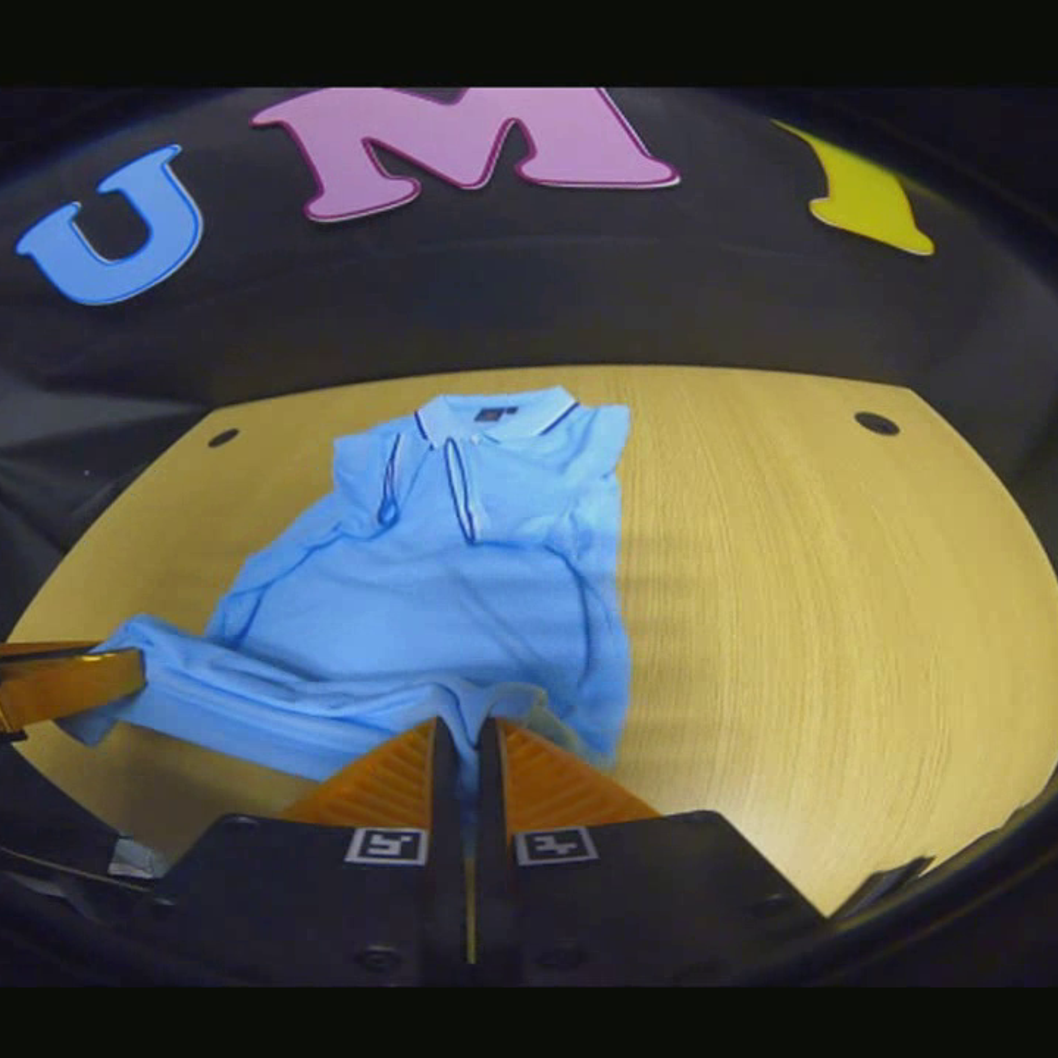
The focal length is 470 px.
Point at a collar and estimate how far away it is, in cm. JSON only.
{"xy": [501, 416], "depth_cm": 50.5}
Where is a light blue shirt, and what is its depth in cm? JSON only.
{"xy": [423, 604], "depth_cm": 34.4}
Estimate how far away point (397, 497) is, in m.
0.446
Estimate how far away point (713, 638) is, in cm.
27.0
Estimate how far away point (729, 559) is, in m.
0.314
